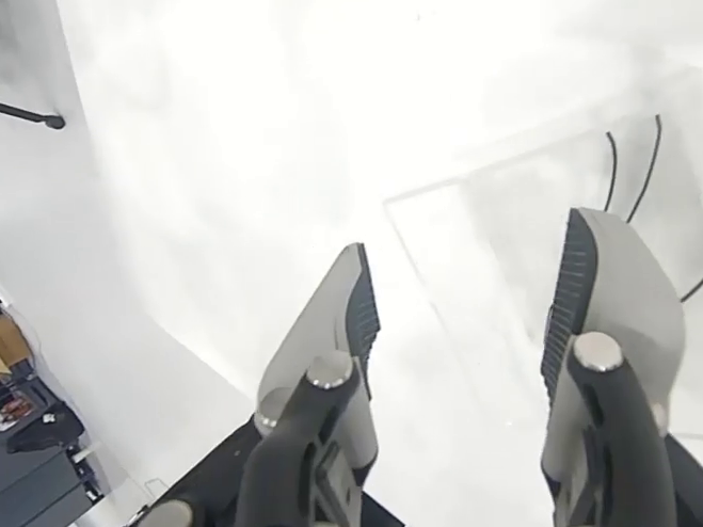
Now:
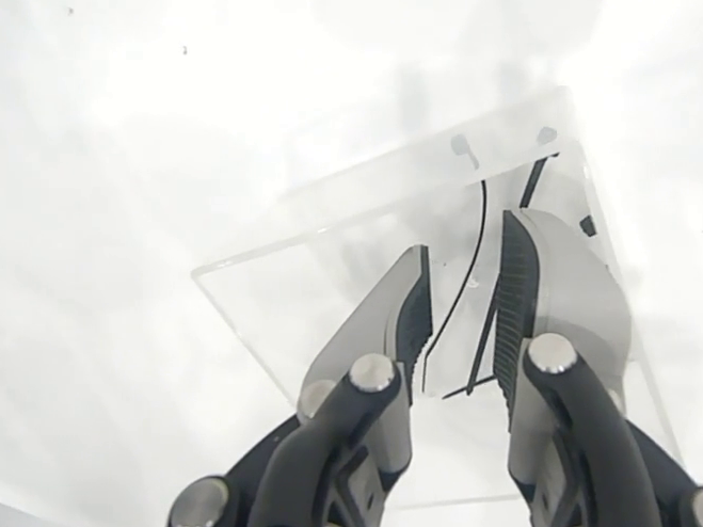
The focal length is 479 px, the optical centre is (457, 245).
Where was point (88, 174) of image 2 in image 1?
[319, 118]
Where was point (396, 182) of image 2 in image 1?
[543, 143]
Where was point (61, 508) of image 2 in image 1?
[252, 378]
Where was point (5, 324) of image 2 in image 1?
[246, 227]
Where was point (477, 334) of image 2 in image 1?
hidden
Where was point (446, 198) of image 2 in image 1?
[583, 160]
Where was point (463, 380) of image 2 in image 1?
hidden
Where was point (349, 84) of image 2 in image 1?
[518, 59]
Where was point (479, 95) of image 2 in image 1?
[624, 72]
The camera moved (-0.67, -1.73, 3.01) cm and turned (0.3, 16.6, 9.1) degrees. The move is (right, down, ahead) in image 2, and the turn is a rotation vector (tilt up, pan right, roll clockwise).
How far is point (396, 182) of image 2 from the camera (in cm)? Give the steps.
Same point in image 1: (543, 143)
Lens distortion: small
Without the rotation = (543, 143) rotated by (-0.3, -16.6, -9.1) degrees = (387, 145)
Disparity in y = 145 - 182 = -37 px
Pixels from centre = 145 - 245 = -100 px
Depth = (focal length * move down - pixels from centre * move ahead) / disparity = (479 * (-1.73) - (-100) * 3.01) / (-37) = (-828.67 - (-301)) / (-37) = -527.67 / (-37) = 14.3 cm
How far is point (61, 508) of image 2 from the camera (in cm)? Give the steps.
Same point in image 1: (252, 378)
Lens distortion: small
Without the rotation = (252, 378) rotated by (-0.3, -16.6, -9.1) degrees = (90, 455)
Disparity in y = 455 - 508 = -53 px
Pixels from centre = 455 - 245 = 210 px
Depth = (focal length * move down - pixels from centre * move ahead) / disparity = (479 * (-1.73) - 210 * 3.01) / (-53) = (-828.67 - 632.1) / (-53) = -1460.77 / (-53) = 27.6 cm
